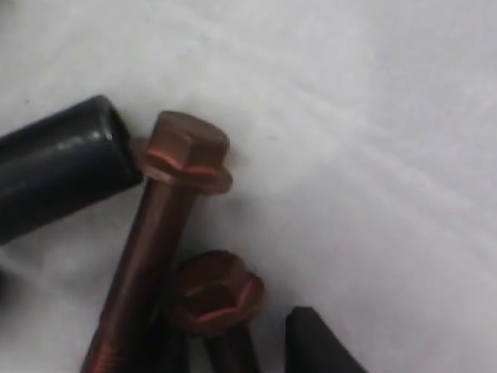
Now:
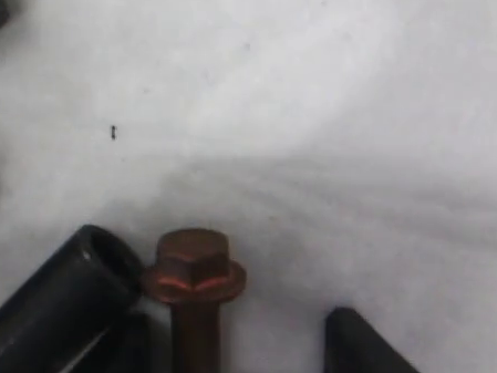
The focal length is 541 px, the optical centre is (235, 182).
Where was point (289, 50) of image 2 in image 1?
out of view
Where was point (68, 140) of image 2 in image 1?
out of view
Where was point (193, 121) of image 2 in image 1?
[234, 7]
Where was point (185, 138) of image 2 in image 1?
[219, 23]
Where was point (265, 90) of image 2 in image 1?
[315, 5]
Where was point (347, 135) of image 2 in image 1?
[371, 81]
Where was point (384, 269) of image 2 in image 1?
[352, 220]
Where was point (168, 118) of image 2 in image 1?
out of view
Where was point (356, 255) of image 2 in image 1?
[333, 198]
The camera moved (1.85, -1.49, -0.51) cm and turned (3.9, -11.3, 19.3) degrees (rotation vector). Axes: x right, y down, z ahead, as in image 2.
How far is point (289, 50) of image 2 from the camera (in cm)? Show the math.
Same point in image 1: out of view, so can't triangulate
Depth: about 10.5 cm
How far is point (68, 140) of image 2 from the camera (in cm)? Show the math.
Same point in image 1: out of view, so can't triangulate
Depth: about 10.8 cm
